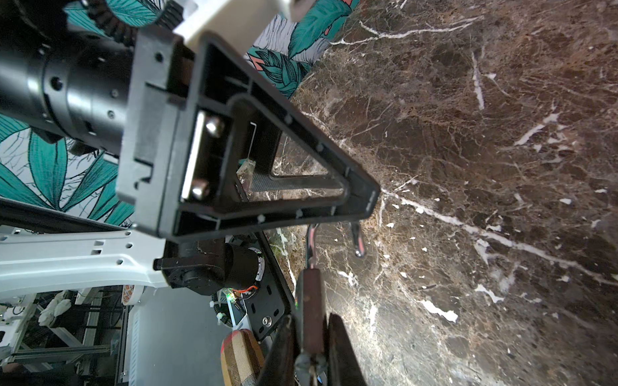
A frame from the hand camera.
<question>What's the distance from my viewpoint to the spot at pixel x=54, y=86?
Options: 2.6 inches | 4.1 inches | 9.8 inches | 6.3 inches</question>
<answer>4.1 inches</answer>
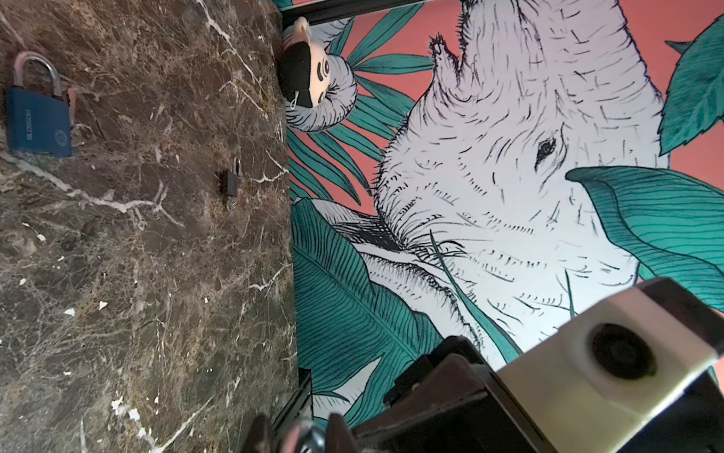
<question>What's the distance from my viewpoint to the spot at pixel x=148, y=330?
Options: 5.9 inches | 24.2 inches | 12.0 inches</question>
<answer>12.0 inches</answer>
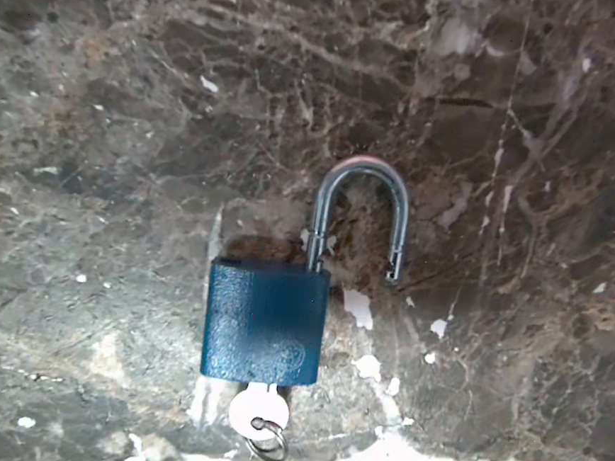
<question>What's the distance from my viewpoint to the spot at pixel x=331, y=171?
Options: 6.0 inches | 3.4 inches | 1.9 inches</question>
<answer>6.0 inches</answer>
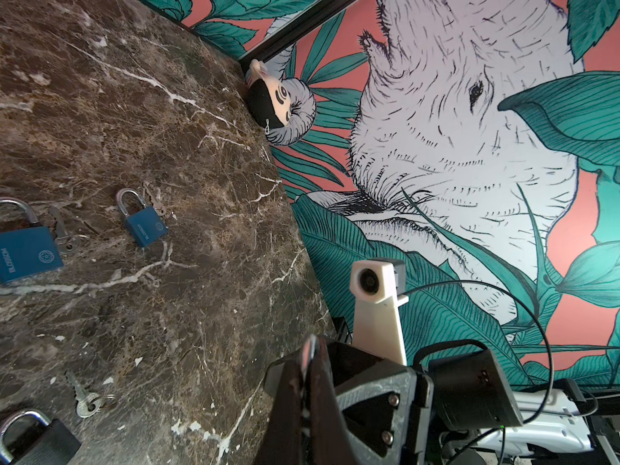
<question>What's the distance from my viewpoint to the spot at pixel x=515, y=367?
Options: 26.1 inches | 15.1 inches | 45.1 inches</question>
<answer>26.1 inches</answer>
